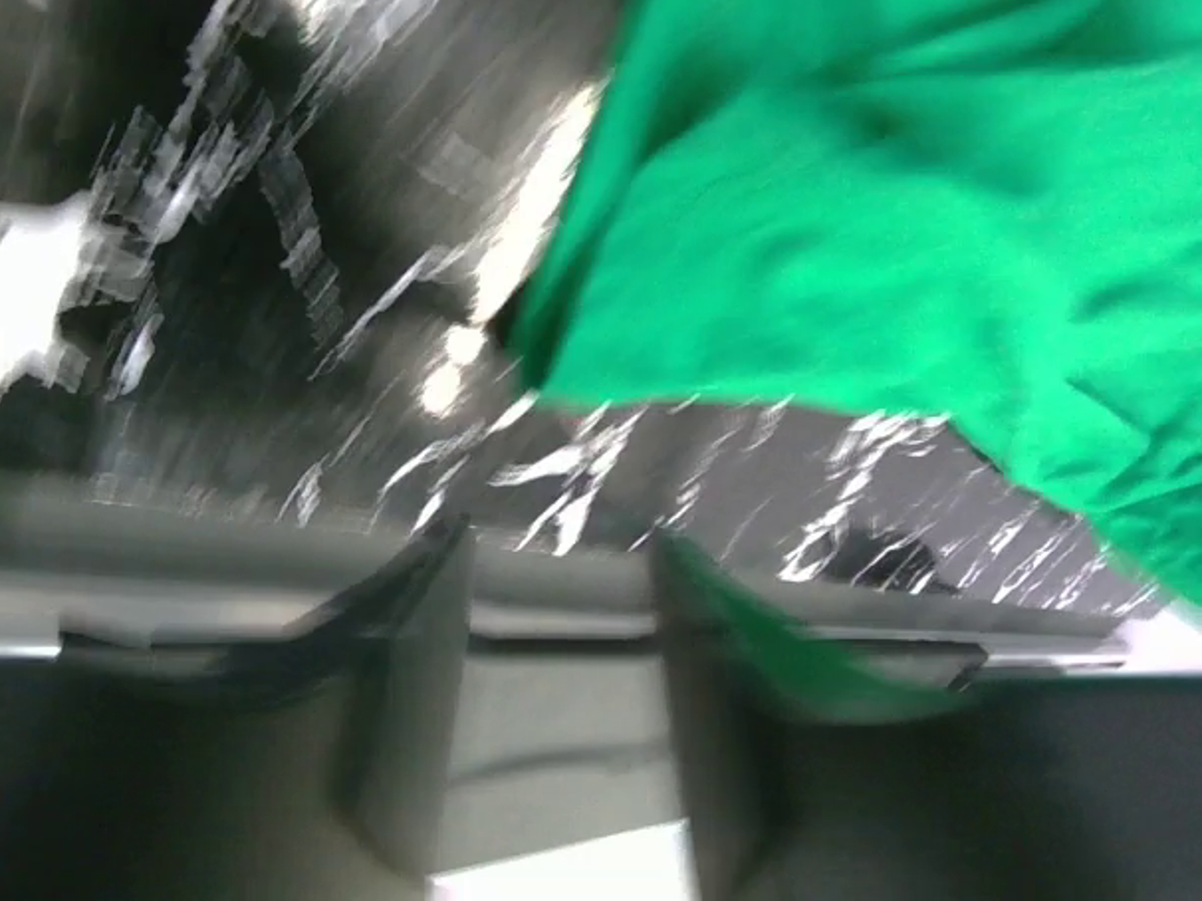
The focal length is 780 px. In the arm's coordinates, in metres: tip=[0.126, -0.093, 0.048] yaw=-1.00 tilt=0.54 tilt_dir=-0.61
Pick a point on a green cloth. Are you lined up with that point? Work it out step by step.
Green cloth: pixel (887, 177)
Going straight down, the gripper lands at: (482, 425)
Error right in the picture: about 0.075 m
Error up in the picture: about 0.054 m
Picture right, in the arm's axes = (cos(yaw), sin(yaw)) = (cos(-1.00), sin(-1.00)) = (0.540, -0.841)
Picture up, in the arm's axes = (-sin(yaw), cos(yaw)) = (0.841, 0.540)
Move = error right * picture right + error up * picture up = 0.075 * (0.540, -0.841) + 0.054 * (0.841, 0.540) = (0.086, -0.034) m
Target = tip + move = (0.126, -0.093) + (0.086, -0.034) = (0.212, -0.127) m
Distance to move = sqrt(0.086^2 + (-0.034)^2) = 0.092 m
Lined up (within 0.02 m)? 0.092 >= 0.02, so no
